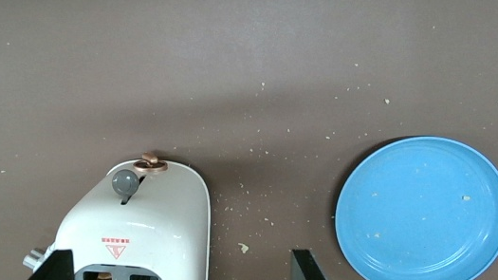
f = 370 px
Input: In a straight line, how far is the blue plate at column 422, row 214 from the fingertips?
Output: About 39.9 centimetres
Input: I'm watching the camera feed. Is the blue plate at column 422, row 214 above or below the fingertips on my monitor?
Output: Above
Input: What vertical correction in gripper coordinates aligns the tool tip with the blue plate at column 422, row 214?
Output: Down: 8.0 centimetres
